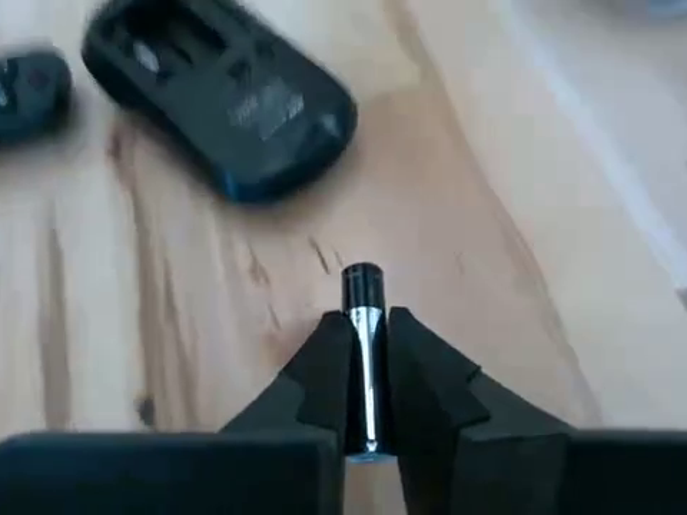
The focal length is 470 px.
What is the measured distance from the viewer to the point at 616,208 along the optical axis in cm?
16.3

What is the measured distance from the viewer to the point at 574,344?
14.5 cm

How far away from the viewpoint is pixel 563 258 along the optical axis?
0.156 m

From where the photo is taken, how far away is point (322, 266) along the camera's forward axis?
0.158 m

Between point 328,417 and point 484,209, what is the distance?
122mm

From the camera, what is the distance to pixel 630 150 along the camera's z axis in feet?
0.563

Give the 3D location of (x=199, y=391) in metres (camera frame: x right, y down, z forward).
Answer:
(-0.045, 0.042, 0.142)

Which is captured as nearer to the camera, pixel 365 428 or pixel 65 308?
pixel 365 428

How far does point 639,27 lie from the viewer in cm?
19.5

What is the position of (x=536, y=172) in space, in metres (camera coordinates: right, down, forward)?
(0.069, -0.031, 0.169)

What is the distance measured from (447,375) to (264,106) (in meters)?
0.118

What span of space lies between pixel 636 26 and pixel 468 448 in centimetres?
20.9

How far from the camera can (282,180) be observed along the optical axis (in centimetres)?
15.4

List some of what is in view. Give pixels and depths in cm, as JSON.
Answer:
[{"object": "battery", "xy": [361, 344], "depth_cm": 9.6}]

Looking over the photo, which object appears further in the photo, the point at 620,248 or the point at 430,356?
the point at 620,248

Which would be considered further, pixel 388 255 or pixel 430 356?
pixel 388 255

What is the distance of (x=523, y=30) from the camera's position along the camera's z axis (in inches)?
7.73

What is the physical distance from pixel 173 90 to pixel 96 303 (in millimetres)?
79
